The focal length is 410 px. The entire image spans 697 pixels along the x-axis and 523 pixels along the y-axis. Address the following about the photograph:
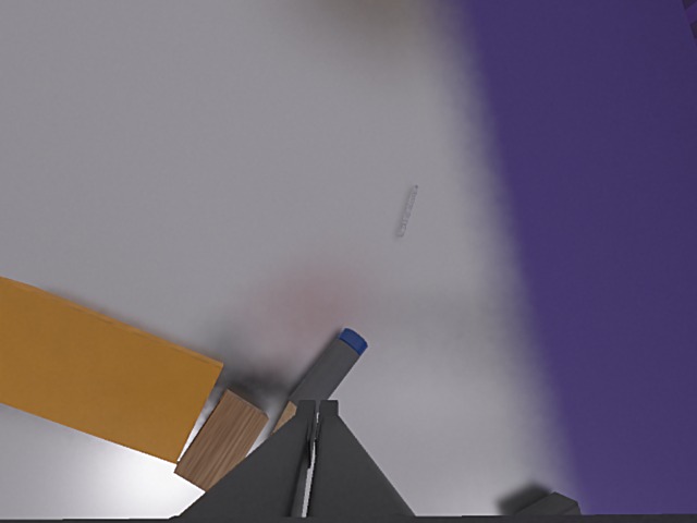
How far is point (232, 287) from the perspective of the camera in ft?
0.81

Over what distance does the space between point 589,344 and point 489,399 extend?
100mm

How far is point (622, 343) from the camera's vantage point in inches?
12.75

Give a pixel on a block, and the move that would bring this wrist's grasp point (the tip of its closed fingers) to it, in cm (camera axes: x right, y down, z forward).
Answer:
[221,441], offset (-5.8, 4.9, 9.0)

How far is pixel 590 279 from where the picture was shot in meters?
0.33

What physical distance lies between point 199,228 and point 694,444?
0.41 metres

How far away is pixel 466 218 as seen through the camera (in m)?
0.30

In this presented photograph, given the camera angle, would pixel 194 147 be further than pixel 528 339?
No

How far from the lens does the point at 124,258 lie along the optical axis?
234 mm

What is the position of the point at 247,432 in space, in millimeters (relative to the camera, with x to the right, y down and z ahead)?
(-54, 92, 218)

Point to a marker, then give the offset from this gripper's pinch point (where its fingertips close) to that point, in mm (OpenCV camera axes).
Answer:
(327, 373), offset (-3, 19, 112)

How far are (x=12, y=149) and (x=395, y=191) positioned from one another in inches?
9.19

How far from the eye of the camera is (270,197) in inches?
10.47

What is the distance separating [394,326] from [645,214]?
261 millimetres

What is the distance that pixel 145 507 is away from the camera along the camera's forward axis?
214mm

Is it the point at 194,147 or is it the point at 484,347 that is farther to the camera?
the point at 484,347

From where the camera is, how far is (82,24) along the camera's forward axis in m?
0.25

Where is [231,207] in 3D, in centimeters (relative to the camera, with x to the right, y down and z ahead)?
(-7.4, -3.4, 25.7)
